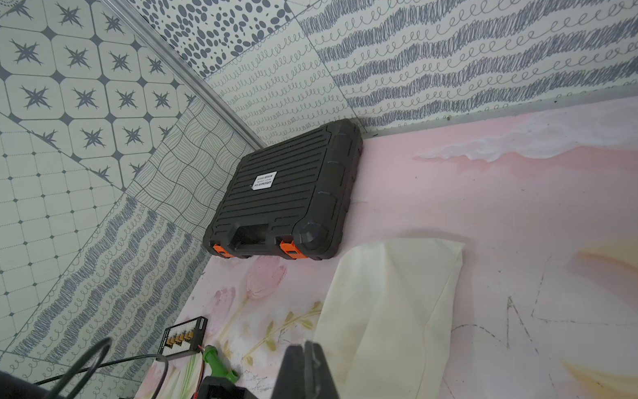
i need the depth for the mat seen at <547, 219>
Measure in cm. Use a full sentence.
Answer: The camera is separated from the mat seen at <547, 219> by 34.2 centimetres.
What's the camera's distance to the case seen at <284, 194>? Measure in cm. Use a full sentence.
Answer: The picture puts the case seen at <284, 194> at a depth of 54.8 centimetres.
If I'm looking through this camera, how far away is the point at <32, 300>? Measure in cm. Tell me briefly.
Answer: The point at <32, 300> sits 51.4 centimetres from the camera.
